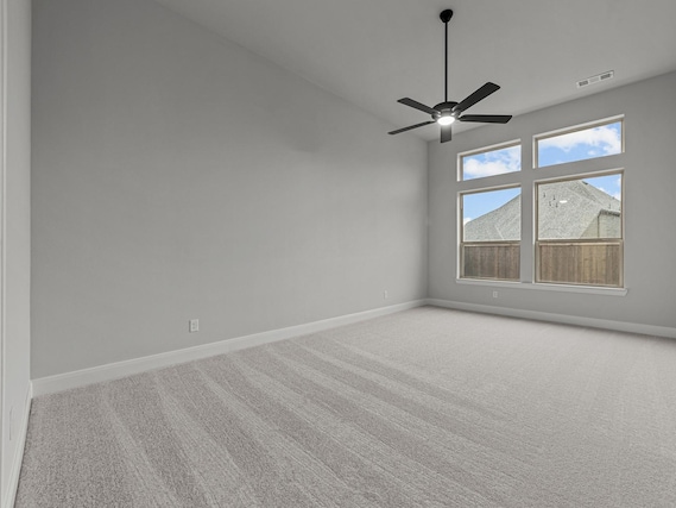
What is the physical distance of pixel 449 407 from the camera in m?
2.25

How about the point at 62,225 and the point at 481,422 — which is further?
the point at 62,225

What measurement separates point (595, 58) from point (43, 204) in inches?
220

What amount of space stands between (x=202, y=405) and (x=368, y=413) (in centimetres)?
116

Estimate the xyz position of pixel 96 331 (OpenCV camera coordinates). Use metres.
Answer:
(-1.99, 0.64, 2.74)

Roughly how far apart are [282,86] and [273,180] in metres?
1.19

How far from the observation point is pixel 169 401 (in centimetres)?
237

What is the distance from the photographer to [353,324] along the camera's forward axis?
479cm

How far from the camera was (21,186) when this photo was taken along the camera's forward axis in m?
1.95

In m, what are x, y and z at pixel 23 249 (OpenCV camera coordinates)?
(-1.91, -0.03, 2.02)

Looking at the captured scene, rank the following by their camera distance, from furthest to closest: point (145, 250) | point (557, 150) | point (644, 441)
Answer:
1. point (557, 150)
2. point (145, 250)
3. point (644, 441)

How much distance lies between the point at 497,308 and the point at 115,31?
19.6ft

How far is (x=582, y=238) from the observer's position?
475cm

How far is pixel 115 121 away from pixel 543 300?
5810 millimetres

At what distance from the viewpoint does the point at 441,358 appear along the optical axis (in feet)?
10.7

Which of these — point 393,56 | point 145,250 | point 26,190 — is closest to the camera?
point 26,190

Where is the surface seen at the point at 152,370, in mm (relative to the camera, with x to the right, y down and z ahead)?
(-1669, 1048, 2979)

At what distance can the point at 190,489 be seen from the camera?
4.89 feet

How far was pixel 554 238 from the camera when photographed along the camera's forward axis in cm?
500

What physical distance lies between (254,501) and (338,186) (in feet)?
12.9

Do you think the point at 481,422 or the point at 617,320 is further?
the point at 617,320

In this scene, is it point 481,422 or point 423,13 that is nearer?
point 481,422

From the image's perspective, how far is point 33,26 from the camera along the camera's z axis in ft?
8.12
